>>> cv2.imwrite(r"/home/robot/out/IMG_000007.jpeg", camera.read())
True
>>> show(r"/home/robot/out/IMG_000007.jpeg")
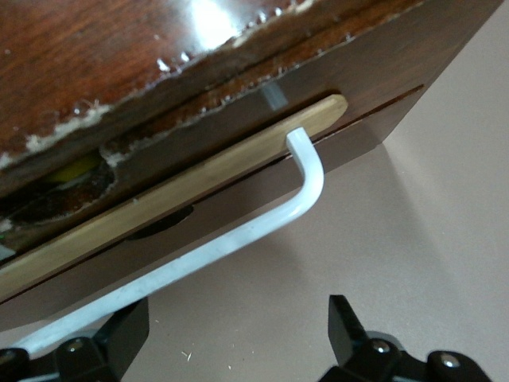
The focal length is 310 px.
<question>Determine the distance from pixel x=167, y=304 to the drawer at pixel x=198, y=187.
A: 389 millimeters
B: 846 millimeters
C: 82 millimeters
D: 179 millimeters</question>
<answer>D: 179 millimeters</answer>
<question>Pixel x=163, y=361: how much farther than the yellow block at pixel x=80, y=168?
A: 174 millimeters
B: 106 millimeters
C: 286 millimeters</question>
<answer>A: 174 millimeters</answer>
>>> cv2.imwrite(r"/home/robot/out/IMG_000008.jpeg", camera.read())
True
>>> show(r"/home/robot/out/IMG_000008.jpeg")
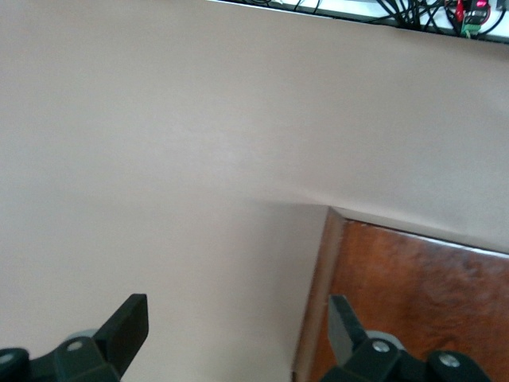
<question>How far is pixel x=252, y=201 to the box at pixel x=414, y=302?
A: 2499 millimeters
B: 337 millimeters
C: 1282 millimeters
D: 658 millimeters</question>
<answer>B: 337 millimeters</answer>
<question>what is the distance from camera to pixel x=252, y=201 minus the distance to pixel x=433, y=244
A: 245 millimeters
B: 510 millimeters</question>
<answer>A: 245 millimeters</answer>
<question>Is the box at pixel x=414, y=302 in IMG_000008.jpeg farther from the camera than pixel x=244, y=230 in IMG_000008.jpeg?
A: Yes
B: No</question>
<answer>B: No</answer>
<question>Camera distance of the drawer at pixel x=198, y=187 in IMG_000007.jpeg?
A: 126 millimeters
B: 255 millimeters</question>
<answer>A: 126 millimeters</answer>
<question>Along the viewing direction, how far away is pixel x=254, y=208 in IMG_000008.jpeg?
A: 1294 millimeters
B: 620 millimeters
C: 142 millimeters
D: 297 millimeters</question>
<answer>B: 620 millimeters</answer>
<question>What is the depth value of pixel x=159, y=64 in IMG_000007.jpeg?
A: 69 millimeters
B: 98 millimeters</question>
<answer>A: 69 millimeters</answer>
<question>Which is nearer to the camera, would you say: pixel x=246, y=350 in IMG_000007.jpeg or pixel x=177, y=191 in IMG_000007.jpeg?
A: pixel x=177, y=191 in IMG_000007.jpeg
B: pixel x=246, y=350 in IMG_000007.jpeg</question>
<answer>A: pixel x=177, y=191 in IMG_000007.jpeg</answer>
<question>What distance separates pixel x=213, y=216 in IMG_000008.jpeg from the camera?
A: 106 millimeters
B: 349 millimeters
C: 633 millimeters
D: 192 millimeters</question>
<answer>C: 633 millimeters</answer>
